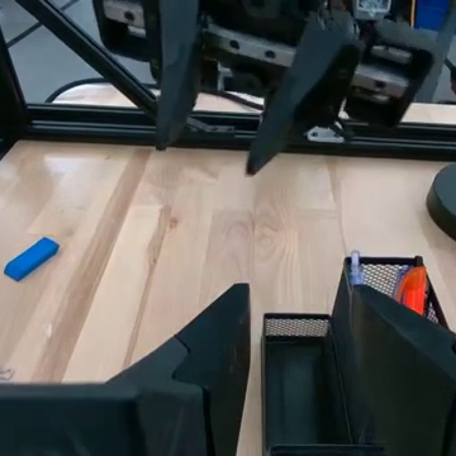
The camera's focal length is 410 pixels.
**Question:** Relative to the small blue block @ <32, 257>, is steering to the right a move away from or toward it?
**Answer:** away from

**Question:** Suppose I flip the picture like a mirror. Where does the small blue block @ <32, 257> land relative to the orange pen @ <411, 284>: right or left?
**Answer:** right

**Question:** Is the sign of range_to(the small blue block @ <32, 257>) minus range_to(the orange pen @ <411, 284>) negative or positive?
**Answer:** positive

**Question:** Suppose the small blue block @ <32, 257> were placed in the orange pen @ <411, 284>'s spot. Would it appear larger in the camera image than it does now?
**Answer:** yes

